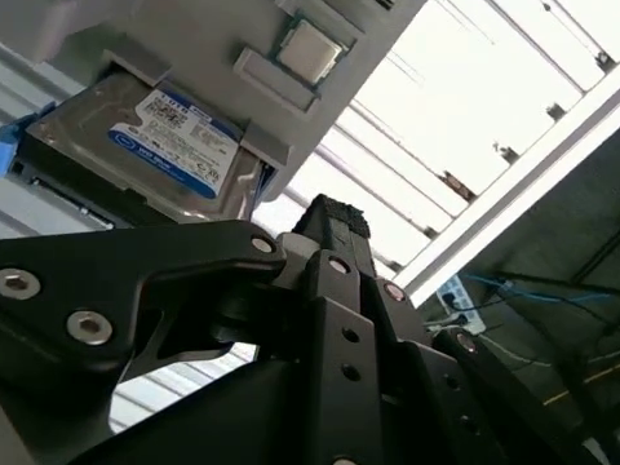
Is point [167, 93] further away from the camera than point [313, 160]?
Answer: no
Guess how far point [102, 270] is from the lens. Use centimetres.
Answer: In this image, the depth of point [102, 270] is roughly 8.5cm.
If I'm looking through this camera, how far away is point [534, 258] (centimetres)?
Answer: The depth of point [534, 258] is 135.1cm.
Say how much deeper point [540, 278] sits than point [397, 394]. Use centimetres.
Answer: The extra depth of point [540, 278] over point [397, 394] is 119.3cm.
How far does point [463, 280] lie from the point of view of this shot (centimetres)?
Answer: By my estimate, point [463, 280] is 137.4cm from the camera.
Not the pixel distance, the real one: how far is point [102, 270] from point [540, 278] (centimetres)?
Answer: The estimated distance from point [540, 278] to point [102, 270] is 136.2cm.
